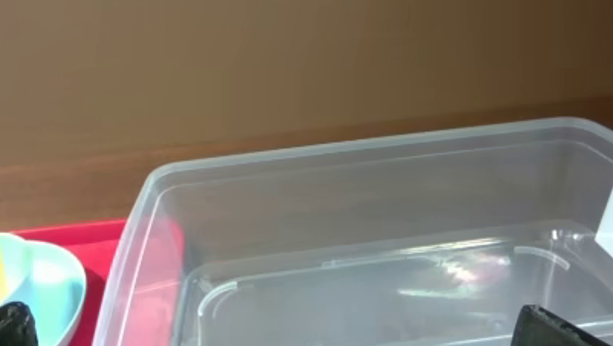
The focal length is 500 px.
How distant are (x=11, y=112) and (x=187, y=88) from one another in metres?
0.221

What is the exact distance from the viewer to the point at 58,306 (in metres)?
0.342

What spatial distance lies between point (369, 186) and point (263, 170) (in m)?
0.080

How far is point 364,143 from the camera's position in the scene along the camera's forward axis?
0.365 m

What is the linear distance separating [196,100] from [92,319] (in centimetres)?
32.0

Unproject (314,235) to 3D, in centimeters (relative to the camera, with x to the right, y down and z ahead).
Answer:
(0.5, 4.8, 39.1)

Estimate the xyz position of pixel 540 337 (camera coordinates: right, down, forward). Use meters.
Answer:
(0.040, 0.028, 0.090)

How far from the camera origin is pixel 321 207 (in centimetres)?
37.9

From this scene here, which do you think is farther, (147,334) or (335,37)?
(335,37)

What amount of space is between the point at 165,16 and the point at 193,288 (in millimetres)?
329

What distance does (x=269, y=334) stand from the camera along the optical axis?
1.118 feet

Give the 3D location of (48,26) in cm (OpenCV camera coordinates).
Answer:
(-29.7, -16.8, 54.2)

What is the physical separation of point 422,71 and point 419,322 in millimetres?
363

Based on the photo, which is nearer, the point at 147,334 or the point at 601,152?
the point at 147,334

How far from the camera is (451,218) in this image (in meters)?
0.397

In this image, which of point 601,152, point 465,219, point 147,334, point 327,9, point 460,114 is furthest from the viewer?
point 460,114

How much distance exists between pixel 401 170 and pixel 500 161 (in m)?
0.074

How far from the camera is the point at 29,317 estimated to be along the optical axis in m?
0.092

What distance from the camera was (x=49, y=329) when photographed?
1.051ft

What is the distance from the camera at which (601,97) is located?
0.664 metres

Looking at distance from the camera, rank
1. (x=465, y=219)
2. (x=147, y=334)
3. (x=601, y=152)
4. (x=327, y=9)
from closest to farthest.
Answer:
(x=147, y=334)
(x=601, y=152)
(x=465, y=219)
(x=327, y=9)

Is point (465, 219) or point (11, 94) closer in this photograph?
point (465, 219)

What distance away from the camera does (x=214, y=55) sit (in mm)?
580
